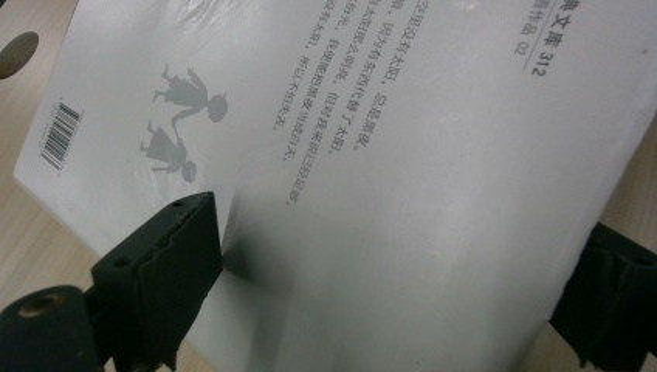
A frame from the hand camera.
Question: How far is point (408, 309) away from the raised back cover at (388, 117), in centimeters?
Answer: approximately 4.1 centimetres

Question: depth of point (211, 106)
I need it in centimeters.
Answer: approximately 10.1 centimetres

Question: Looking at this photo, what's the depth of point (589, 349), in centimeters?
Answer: approximately 6.2 centimetres

